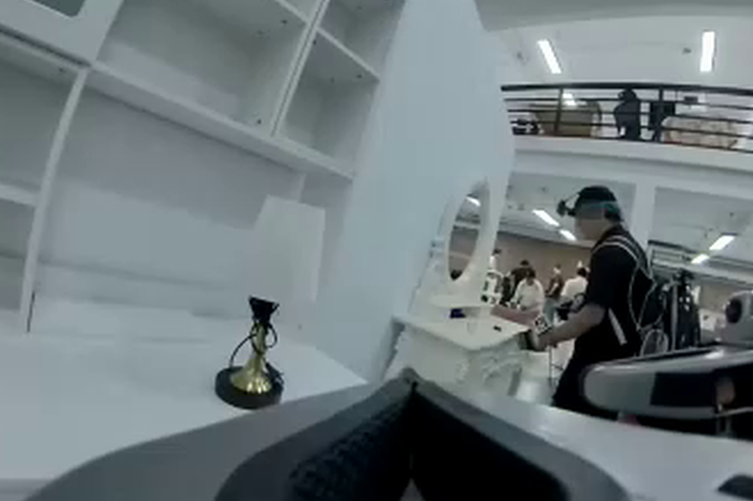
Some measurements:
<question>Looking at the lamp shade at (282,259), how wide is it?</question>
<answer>120 mm</answer>
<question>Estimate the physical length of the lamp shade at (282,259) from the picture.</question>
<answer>173 mm</answer>
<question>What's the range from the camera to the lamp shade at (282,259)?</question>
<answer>566 mm</answer>
